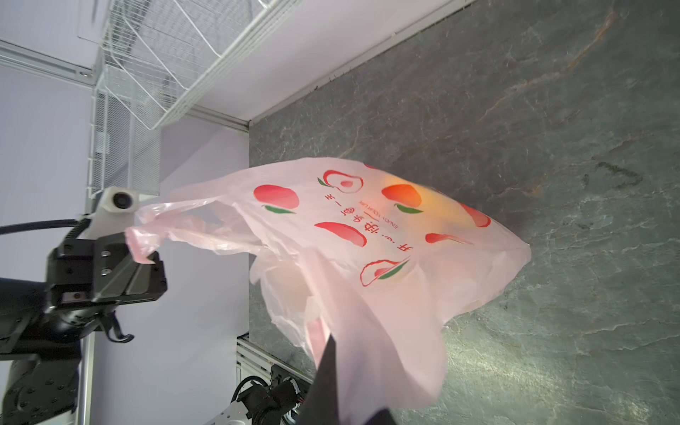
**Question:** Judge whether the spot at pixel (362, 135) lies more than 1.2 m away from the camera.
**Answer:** No

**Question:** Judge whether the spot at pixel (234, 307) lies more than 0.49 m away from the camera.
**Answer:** Yes

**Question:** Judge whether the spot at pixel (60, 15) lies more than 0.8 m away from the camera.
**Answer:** No

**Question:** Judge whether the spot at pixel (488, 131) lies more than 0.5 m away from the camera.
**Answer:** No

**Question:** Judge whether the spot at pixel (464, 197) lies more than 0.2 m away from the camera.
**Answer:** Yes

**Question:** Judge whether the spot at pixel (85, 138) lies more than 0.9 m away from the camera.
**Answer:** No

